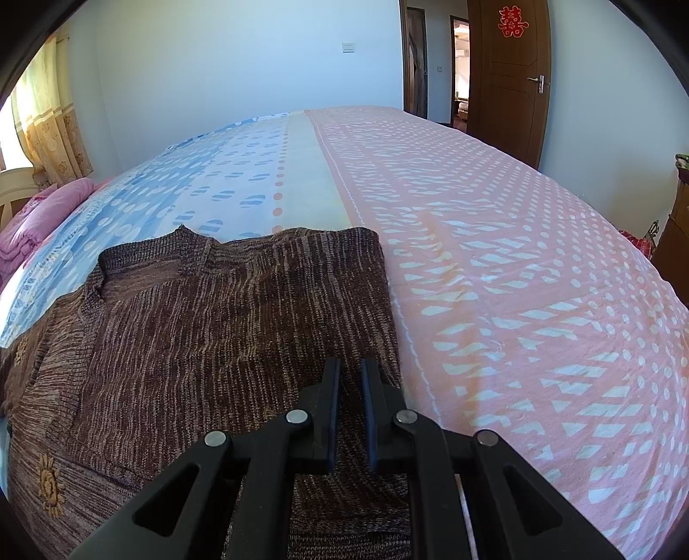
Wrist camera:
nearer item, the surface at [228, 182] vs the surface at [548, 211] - The surface at [548, 211].
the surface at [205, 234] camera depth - 9.1 in.
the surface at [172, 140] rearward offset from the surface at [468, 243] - 51.6 in.
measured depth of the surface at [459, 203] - 9.4 in.
